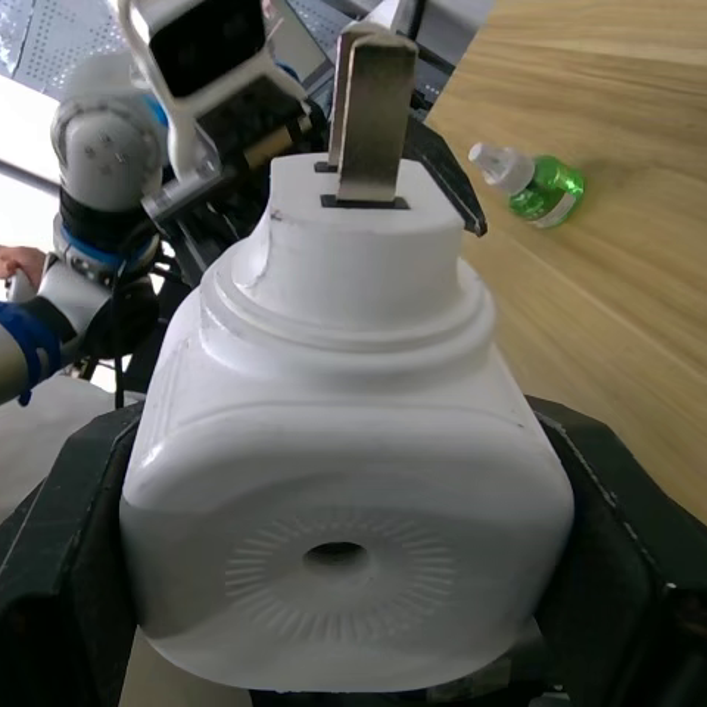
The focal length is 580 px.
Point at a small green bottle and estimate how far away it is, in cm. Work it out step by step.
Location: (542, 187)
Endpoints: (472, 150), (573, 208)
Size in the image = √((573 − 472)² + (208 − 150)²) = 116 px
Real size ≈ 8.0 cm
Distance = focal length × real size / size in the image = 580 × 8.0 / 116 = 40.0 cm
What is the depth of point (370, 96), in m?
0.064
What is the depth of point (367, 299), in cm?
6.3
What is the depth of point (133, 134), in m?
0.286
